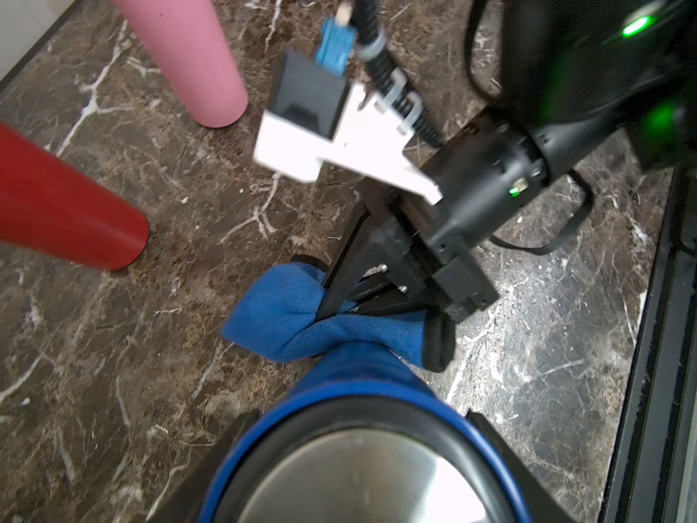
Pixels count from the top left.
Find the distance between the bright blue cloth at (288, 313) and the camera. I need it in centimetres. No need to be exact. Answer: 19
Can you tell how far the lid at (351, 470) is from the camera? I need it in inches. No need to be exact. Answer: 2
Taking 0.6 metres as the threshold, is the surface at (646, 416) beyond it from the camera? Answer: No
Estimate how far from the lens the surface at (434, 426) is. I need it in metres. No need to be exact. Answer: 0.06
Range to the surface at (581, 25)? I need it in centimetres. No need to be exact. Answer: 8
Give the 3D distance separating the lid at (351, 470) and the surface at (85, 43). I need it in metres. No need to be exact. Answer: 0.50
